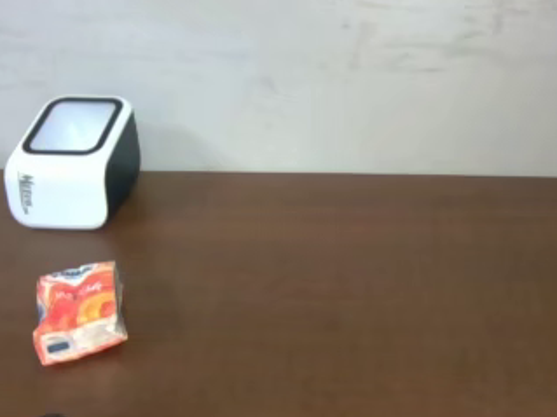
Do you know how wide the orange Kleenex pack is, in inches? 1.9 inches
